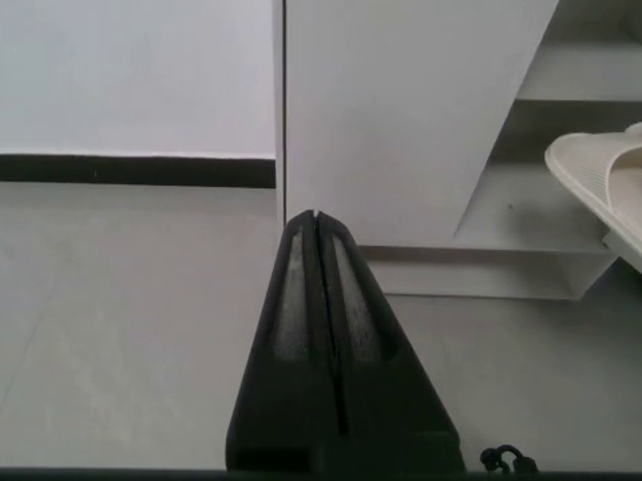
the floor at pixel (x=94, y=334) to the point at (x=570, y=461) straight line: 60.7cm
